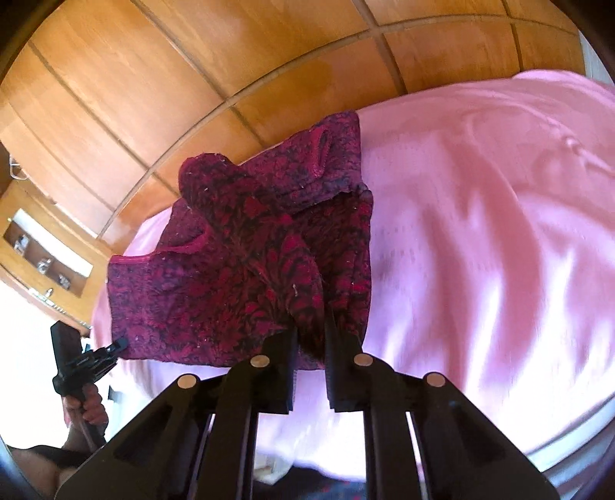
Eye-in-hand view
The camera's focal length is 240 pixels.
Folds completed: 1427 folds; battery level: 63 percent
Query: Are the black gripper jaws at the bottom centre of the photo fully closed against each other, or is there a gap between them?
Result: The jaws are slightly open, with a gap between them.
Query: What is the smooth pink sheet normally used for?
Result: Covering a bed
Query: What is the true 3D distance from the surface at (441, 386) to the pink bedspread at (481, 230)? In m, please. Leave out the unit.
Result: 0.172
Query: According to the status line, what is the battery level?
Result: The battery level is 63 percent.
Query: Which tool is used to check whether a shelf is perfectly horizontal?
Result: A spirit level is used to check whether a shelf is horizontal.
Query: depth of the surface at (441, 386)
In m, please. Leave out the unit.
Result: 0.066
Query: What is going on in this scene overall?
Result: A dark maroon cloth with a floral pattern lies partly folded and bunched on a shiny pink sheet, in front of a glossy wood-panelled surface. Black gripper jaws reach in from the bottom centre, and a hand at the left holds another black device near the cloth's edge.
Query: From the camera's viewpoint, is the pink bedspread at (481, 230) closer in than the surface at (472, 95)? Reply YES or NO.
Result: YES
